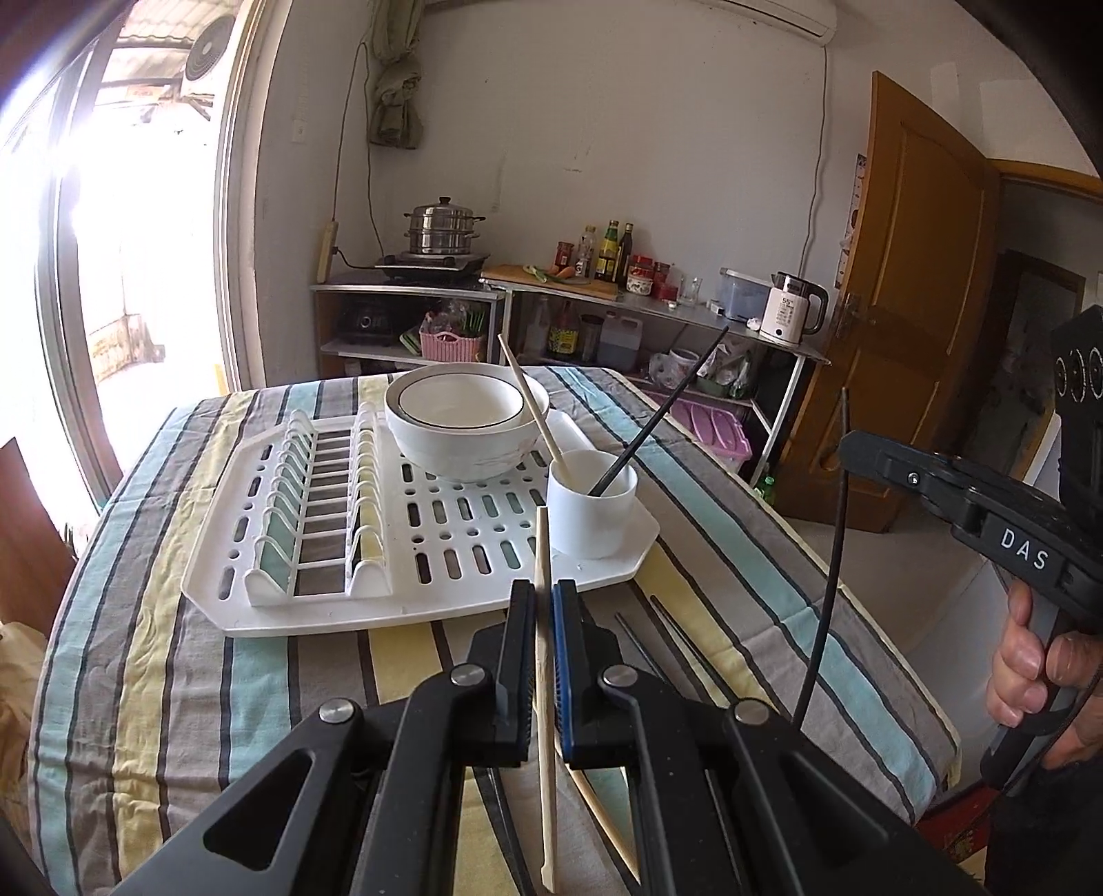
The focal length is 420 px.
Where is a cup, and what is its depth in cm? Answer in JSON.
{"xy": [587, 527], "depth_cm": 31.2}
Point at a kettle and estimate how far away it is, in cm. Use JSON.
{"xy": [791, 297], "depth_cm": 110.7}
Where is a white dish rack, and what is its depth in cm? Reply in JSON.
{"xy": [323, 530], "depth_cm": 32.0}
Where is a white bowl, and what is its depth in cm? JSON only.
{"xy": [434, 433], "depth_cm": 33.0}
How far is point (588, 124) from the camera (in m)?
1.236
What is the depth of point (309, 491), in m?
0.355
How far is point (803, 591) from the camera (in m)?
0.339
